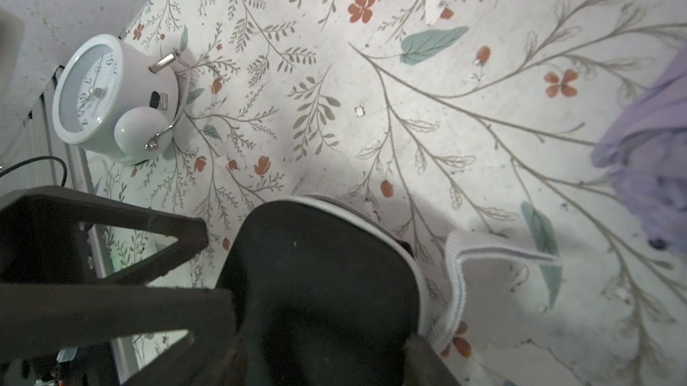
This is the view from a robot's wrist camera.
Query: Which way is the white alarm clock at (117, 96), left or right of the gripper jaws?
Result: left
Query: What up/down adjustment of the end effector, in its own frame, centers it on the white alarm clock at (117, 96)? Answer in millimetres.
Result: 40 mm up
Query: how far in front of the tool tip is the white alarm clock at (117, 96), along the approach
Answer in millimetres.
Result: roughly 147 mm
